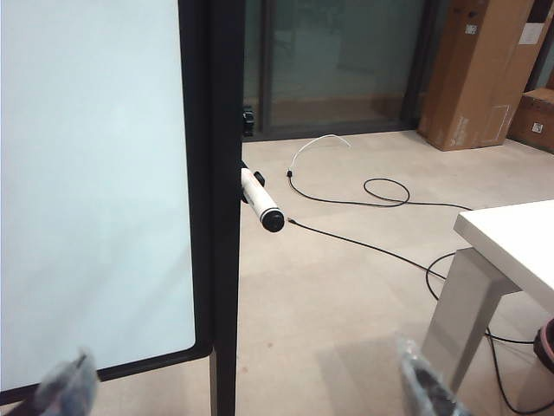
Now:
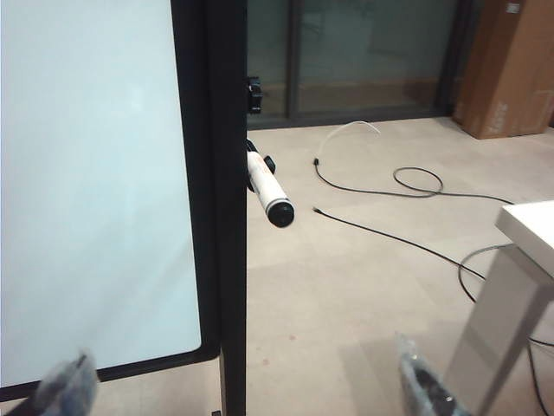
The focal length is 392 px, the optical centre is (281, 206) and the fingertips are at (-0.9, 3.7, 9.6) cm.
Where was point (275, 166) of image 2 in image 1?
[265, 180]
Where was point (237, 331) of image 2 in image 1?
[229, 329]
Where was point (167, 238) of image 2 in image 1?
[166, 247]
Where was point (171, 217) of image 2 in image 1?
[172, 228]
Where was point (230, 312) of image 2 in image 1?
[223, 312]
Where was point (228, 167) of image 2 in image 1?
[224, 182]
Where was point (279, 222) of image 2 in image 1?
[272, 228]
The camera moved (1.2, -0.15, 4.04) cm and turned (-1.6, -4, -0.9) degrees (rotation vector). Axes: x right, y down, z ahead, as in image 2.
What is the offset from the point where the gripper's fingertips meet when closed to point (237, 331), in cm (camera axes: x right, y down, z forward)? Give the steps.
Match in image 1: (229, 329)
Lens distortion: small
With the camera's turn undone = (229, 329) rotated by (1.6, 4, 0.9) degrees = (255, 316)
Parallax in x = 255 - 237 = 18 px
Pixels from centre = 255 - 281 = -26 px
Depth = (focal length × move right - pixels from centre × move ahead) / parallax = (392 × 1.2 - (-26) × 4.04) / 18 = (470.4 - (-105.04)) / 18 = 575.44 / 18 = 32.0 cm
Right of the camera = (x - centre x) × depth / focal length = (237 - 281) × 32.0 / 392 = -3.6 cm
Down from the camera = (y - centre y) × depth / focal length = (331 - 206) × 32.0 / 392 = 10.2 cm
From the fingertips = (right, down, depth) - fingertips = (-3.6, 10.2, 32.0) - (-0.9, 3.7, 9.6) = (-2.7, 6.5, 22.4) cm
If I closed now, would that point be between the fingertips? no
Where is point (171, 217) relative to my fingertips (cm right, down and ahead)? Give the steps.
Match in image 1: (172, 228)
Lens distortion: small
With the camera's turn undone = (172, 228) rotated by (1.6, 4, 0.9) degrees = (201, 215)
Parallax in x = 201 - 171 = 30 px
Pixels from centre = 201 - 281 = -80 px
Depth = (focal length × move right - pixels from centre × move ahead) / parallax = (392 × 1.2 - (-80) × 4.04) / 30 = (470.4 - (-323.2)) / 30 = 793.6 / 30 = 26.5 cm
Right of the camera = (x - centre x) × depth / focal length = (171 - 281) × 26.5 / 392 = -7.4 cm
Down from the camera = (y - centre y) × depth / focal length = (217 - 206) × 26.5 / 392 = 0.7 cm
From the fingertips = (right, down, depth) - fingertips = (-7.4, 0.7, 26.5) - (-0.9, 3.7, 9.6) = (-6.5, -3.0, 16.9) cm
If I closed now, would that point be between the fingertips? no
